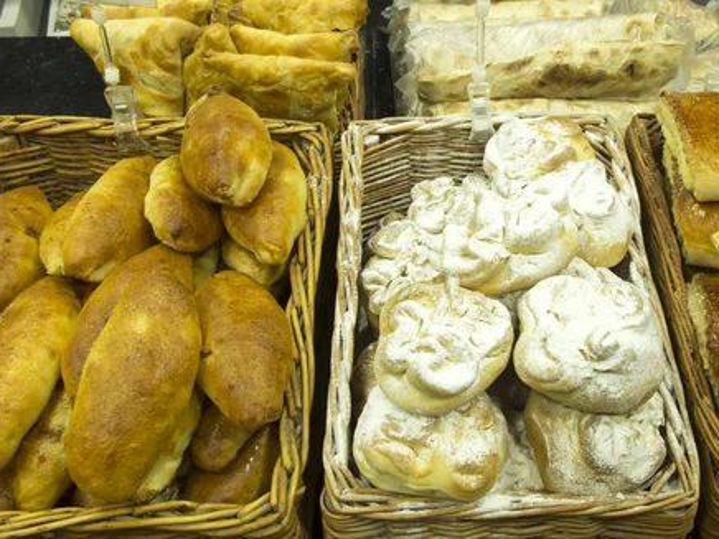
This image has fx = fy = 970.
How far would I have to move to get from the golden brown bread roll at (x=136, y=384) to the basket rim at (x=343, y=351) in a straight line in cm?
approximately 12.2 cm

For a 52 cm opening, is the basket rim at (x=343, y=351) narrow enough? Write 1 for yes and 0 for no.
1

How far from the camera would you say the golden brown bread roll at (x=136, y=384) is in cm?
approximately 49.6 cm

In the real world, how wide is the golden brown bread roll at (x=136, y=384) in cm?
approximately 5.7 cm

What does the golden brown bread roll at (x=136, y=384) measure lengthwise in cm?
approximately 13.0 cm

